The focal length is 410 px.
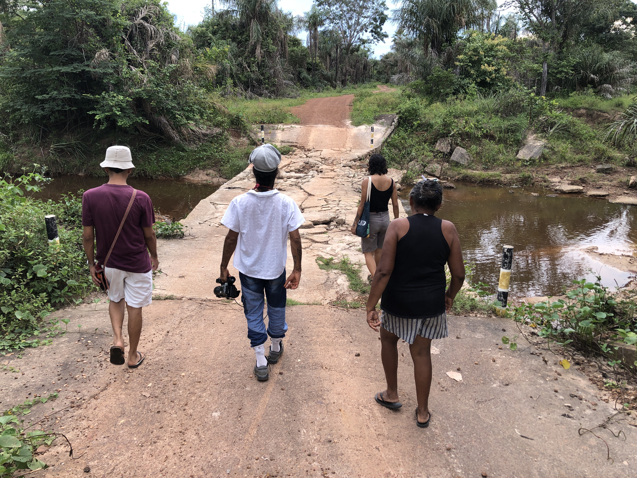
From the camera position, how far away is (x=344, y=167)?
12.6m

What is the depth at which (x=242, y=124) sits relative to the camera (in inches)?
638

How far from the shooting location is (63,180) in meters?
13.9

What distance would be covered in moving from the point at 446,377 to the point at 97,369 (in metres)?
2.79

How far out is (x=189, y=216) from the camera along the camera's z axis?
27.4ft

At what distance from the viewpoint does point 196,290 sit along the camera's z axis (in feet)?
16.0

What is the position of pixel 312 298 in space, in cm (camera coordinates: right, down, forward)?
(-7, 70, 477)

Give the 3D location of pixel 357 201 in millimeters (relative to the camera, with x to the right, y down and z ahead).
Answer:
(897, -875, 9422)

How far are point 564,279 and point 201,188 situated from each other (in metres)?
10.8

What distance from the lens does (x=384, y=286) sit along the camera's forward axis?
8.48ft

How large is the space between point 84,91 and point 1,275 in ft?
41.2

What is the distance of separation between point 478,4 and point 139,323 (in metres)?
21.5

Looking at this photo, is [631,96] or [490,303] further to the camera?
[631,96]

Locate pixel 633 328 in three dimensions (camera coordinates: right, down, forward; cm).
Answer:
(276, 78, 357)

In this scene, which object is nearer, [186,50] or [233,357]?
[233,357]

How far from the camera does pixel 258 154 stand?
2.87 metres

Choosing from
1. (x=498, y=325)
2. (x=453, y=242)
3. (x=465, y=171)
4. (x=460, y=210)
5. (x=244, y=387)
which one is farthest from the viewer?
(x=465, y=171)

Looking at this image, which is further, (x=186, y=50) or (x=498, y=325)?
(x=186, y=50)

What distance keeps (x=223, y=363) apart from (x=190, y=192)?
10.4 meters

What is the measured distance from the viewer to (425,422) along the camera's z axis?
8.78 ft

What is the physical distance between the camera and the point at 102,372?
10.5 ft

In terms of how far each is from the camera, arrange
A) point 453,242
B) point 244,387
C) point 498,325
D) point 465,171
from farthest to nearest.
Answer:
1. point 465,171
2. point 498,325
3. point 244,387
4. point 453,242

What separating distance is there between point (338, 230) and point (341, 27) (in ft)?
104
